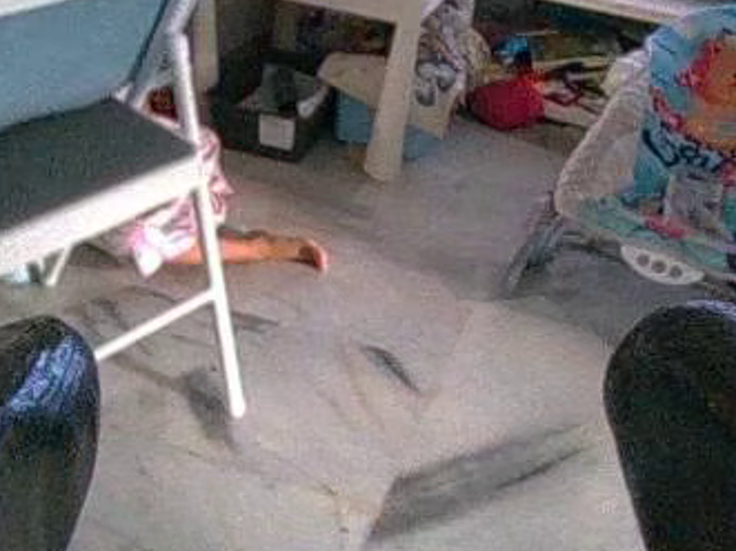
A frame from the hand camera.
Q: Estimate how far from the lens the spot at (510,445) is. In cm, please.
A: 121.4 cm
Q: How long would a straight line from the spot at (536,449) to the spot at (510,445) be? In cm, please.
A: 3.5 cm
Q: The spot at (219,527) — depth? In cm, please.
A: 103.1 cm
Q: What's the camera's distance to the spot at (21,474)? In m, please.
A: 0.074 m
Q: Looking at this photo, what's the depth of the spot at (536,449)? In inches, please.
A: 47.7 in
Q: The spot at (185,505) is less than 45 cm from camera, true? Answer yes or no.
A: No
